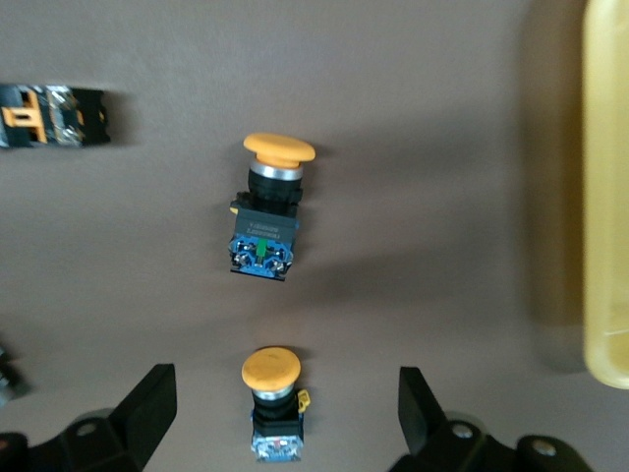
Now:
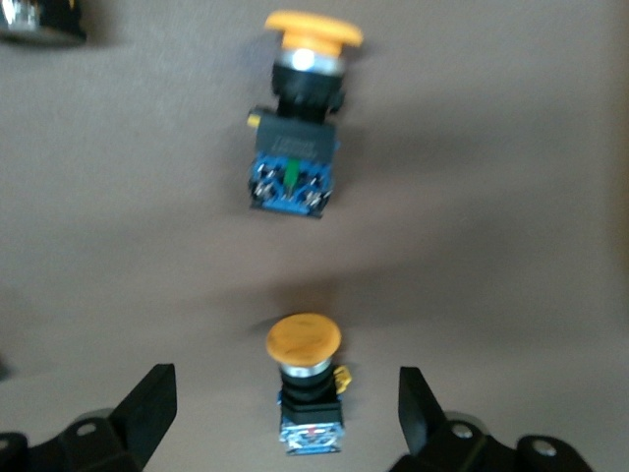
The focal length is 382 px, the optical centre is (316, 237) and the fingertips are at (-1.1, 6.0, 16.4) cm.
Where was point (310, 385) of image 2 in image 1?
[276, 406]
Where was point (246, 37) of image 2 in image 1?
[230, 142]
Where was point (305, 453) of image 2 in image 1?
[272, 461]
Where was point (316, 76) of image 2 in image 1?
[280, 181]
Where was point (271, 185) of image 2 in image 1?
[246, 255]
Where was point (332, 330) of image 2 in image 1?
[294, 362]
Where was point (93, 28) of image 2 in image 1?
[116, 132]
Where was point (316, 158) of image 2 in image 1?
[280, 239]
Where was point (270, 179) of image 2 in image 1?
[245, 251]
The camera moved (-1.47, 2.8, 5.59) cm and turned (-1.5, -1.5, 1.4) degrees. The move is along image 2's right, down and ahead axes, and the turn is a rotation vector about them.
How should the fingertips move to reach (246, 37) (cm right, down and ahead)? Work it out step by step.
Match in image 1: (230, 142)
Lens distortion: small
Corrected for the turn = (230, 142) rotated by (1.5, 1.5, -1.4) degrees = (237, 134)
Disparity in y = 134 - 37 = 97 px
Pixels from centre = 134 - 237 = -103 px
Depth = (focal length * move down - pixels from centre * move ahead) / disparity = (382 * 2.8 - (-103) * 5.59) / 97 = (1069.6 - (-575.77)) / 97 = 1645.37 / 97 = 17.0 cm
Right of the camera = (x - centre x) * depth / focal length = (246 - 316) * 17.0 / 382 = -3.1 cm
Down from the camera = (y - centre y) * depth / focal length = (37 - 237) * 17.0 / 382 = -8.9 cm
Offset = (right, down, depth) - fingertips = (-3.1, -8.9, 17.0) - (-1.1, 6.0, 16.4) = (-2.0, -14.9, 0.6) cm
If I closed now, would that point be between the fingertips? no
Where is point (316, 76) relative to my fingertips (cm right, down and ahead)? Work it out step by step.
Match in image 1: (280, 181)
Lens distortion: small
Corrected for the turn = (280, 181) rotated by (1.5, 1.5, -1.4) degrees = (288, 172)
Disparity in y = 172 - 76 = 96 px
Pixels from centre = 172 - 237 = -65 px
Depth = (focal length * move down - pixels from centre * move ahead) / disparity = (382 * 2.8 - (-65) * 5.59) / 96 = (1069.6 - (-363.35)) / 96 = 1432.95 / 96 = 14.9 cm
Right of the camera = (x - centre x) * depth / focal length = (316 - 316) * 14.9 / 382 = 0.0 cm
Down from the camera = (y - centre y) * depth / focal length = (76 - 237) * 14.9 / 382 = -6.3 cm
Offset = (right, down, depth) - fingertips = (0.0, -6.3, 14.9) - (-1.1, 6.0, 16.4) = (1.1, -12.3, -1.5) cm
If I closed now, would that point be between the fingertips? no
